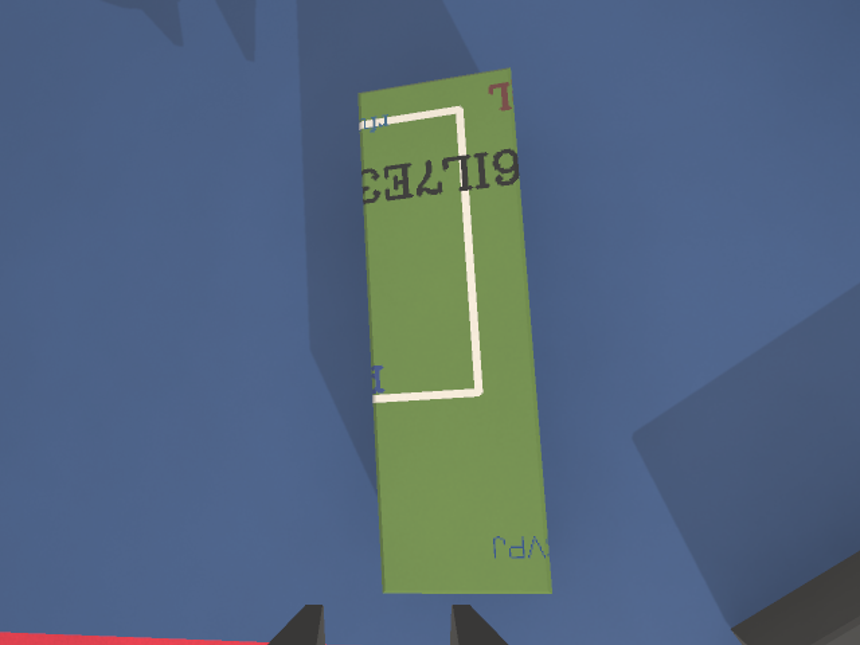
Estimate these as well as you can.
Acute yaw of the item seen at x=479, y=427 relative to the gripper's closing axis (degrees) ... 87
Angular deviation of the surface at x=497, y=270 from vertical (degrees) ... 90
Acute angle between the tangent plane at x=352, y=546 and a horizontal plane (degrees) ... 0
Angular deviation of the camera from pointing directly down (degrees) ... 12
